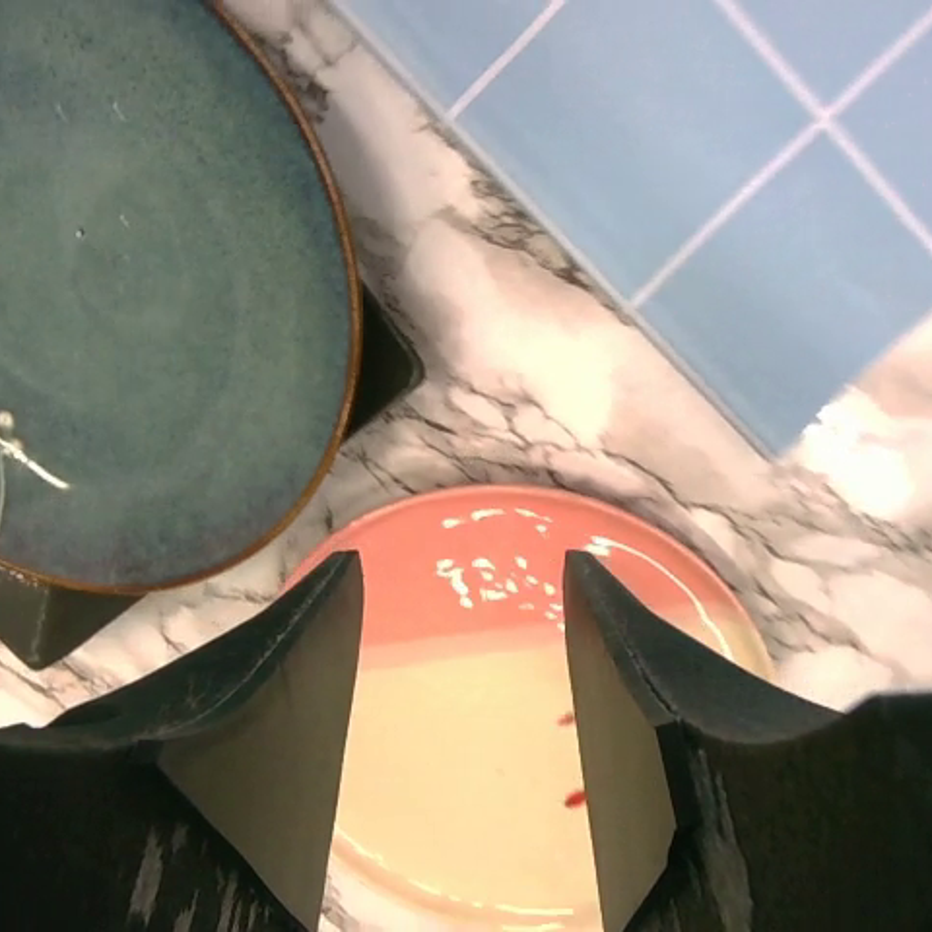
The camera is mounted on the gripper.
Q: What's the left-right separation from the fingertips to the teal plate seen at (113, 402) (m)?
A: left by 0.128
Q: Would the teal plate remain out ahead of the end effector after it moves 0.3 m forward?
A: no
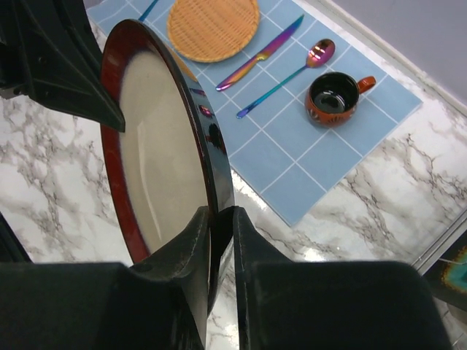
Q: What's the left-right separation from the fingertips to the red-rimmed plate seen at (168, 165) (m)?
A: left by 0.045
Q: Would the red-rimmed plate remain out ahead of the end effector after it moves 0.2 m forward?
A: no
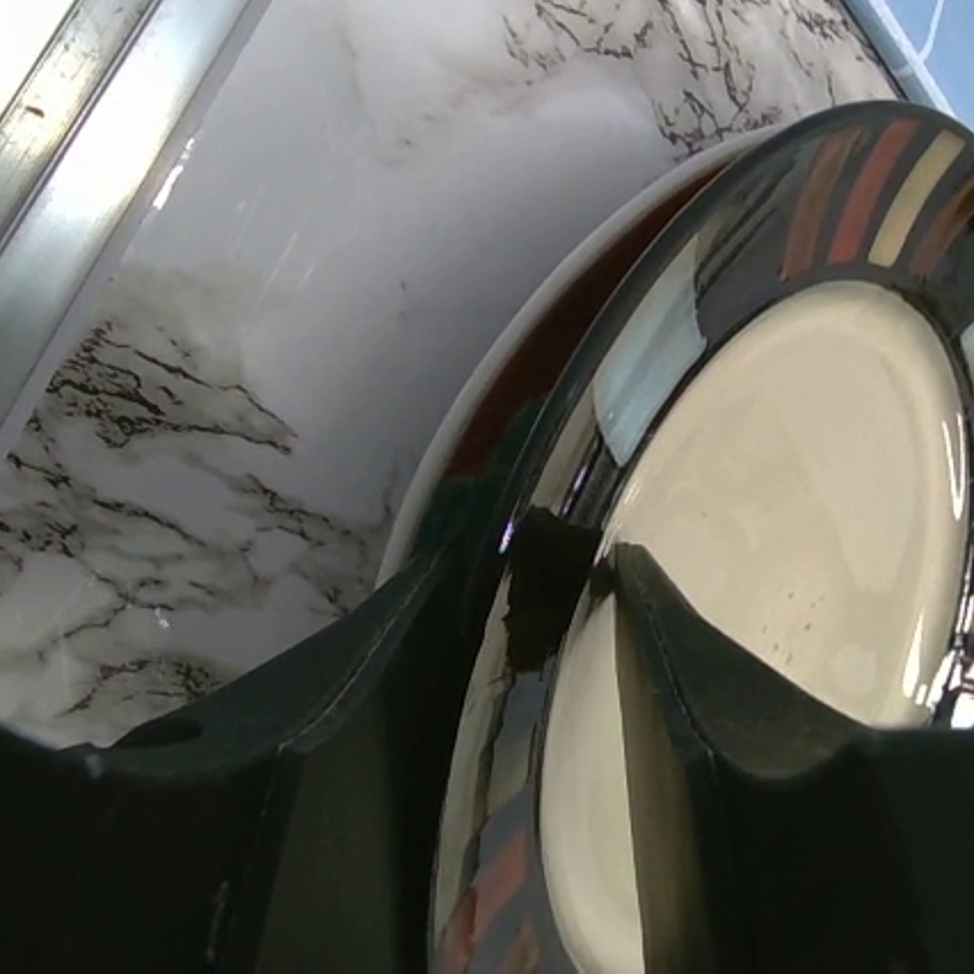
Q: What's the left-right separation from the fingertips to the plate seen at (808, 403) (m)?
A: right by 0.058
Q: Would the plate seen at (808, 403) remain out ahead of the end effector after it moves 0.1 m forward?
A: no
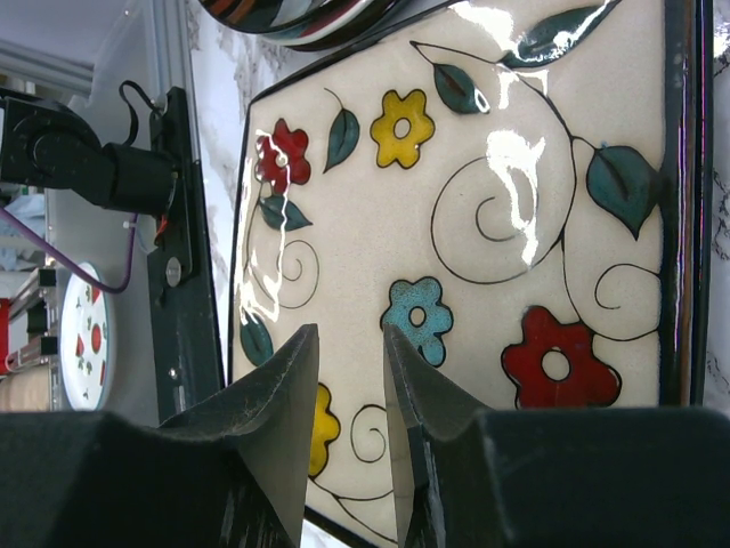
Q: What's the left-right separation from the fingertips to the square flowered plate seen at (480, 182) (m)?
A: right by 0.048
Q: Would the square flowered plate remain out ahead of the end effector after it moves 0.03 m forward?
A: yes
